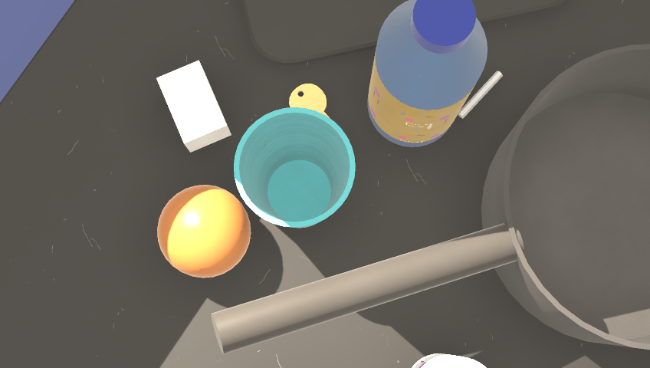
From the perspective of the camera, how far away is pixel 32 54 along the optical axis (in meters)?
1.131

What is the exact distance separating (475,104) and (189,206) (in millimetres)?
199

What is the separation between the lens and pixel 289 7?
649mm

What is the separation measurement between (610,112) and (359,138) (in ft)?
0.536

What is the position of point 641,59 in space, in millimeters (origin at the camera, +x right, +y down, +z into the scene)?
(183, -72, 575)

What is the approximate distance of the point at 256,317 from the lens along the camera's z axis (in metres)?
0.508

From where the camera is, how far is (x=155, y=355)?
0.625 m

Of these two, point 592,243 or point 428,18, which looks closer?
point 428,18

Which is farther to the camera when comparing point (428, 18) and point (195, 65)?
point (195, 65)

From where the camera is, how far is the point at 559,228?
2.075 ft

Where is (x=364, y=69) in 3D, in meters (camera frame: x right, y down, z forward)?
(0.026, -0.075, 0.653)

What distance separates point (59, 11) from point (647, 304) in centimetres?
76.3

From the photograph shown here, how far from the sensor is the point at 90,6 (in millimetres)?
659

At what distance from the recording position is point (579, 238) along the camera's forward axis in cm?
63.2

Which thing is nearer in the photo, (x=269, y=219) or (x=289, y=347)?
(x=269, y=219)

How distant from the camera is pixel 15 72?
1.120 m

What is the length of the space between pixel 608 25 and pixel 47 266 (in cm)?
39.7
